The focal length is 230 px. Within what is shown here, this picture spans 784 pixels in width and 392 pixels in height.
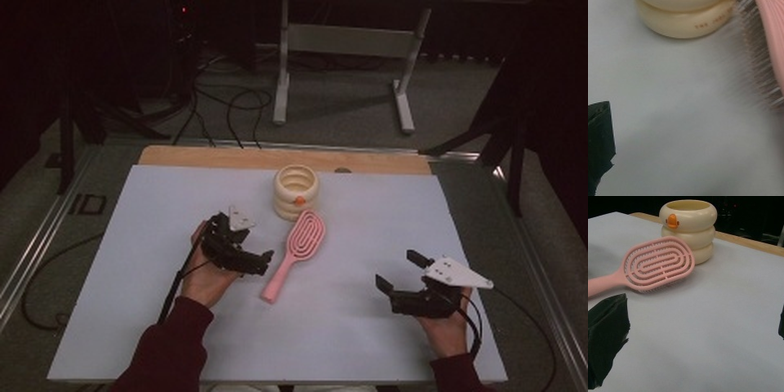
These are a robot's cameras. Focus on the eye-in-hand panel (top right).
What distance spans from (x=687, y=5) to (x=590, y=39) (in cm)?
11.2

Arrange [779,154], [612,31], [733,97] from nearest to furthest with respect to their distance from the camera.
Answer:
[779,154] → [733,97] → [612,31]

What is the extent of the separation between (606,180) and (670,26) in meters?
0.140

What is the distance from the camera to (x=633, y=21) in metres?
0.251

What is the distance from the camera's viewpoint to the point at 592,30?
24.9 centimetres

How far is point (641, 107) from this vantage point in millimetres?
198

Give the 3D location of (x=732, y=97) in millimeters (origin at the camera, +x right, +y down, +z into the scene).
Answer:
(40, 0, 195)

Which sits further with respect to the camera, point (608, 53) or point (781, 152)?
point (608, 53)

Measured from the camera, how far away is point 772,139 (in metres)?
0.174

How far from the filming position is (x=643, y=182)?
166mm

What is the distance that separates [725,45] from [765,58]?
1.95 inches

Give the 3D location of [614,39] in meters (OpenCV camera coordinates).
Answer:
(-0.072, -0.059, 0.240)

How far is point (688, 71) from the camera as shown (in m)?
0.212

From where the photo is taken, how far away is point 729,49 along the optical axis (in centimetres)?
22.2

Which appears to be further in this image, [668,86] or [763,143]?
[668,86]

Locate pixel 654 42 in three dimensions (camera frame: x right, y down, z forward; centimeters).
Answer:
(-3.1, -5.5, 23.4)

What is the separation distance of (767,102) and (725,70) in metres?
0.047

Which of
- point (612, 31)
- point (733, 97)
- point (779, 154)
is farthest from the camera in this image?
point (612, 31)

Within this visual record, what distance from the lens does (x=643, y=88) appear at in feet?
0.678

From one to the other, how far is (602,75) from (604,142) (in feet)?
0.480

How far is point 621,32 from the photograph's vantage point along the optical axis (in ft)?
0.801

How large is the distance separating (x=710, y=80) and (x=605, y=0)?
16.3cm

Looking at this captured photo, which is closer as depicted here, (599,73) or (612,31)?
(599,73)
